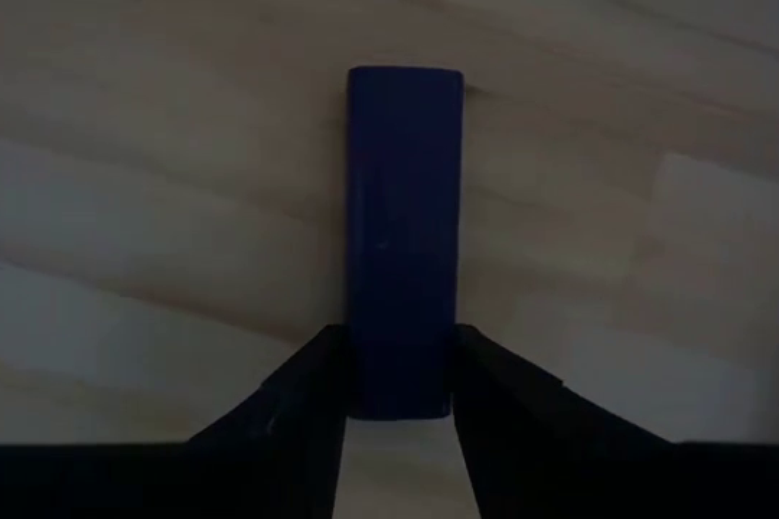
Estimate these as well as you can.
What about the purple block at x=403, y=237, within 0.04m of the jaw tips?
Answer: yes
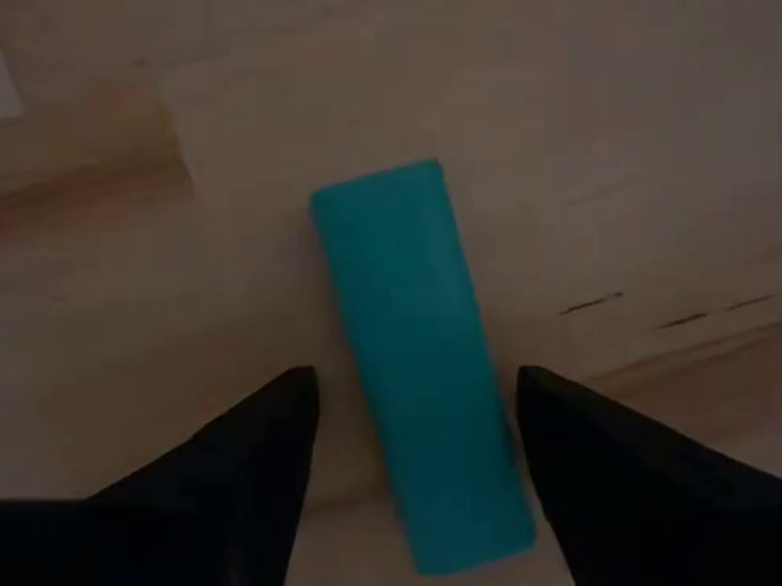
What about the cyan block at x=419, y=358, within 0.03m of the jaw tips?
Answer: yes
